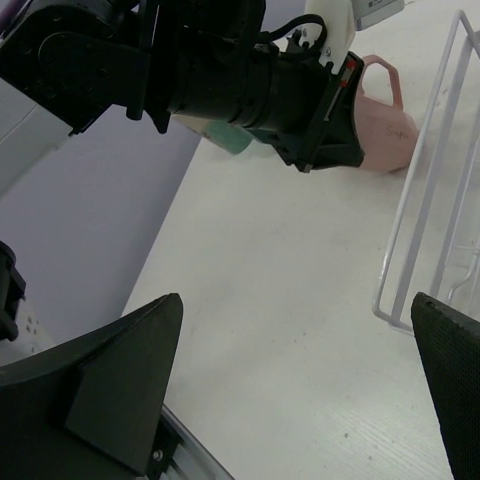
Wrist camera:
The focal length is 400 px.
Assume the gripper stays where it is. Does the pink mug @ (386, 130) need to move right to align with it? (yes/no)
No
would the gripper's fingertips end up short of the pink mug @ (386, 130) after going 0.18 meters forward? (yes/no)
Yes
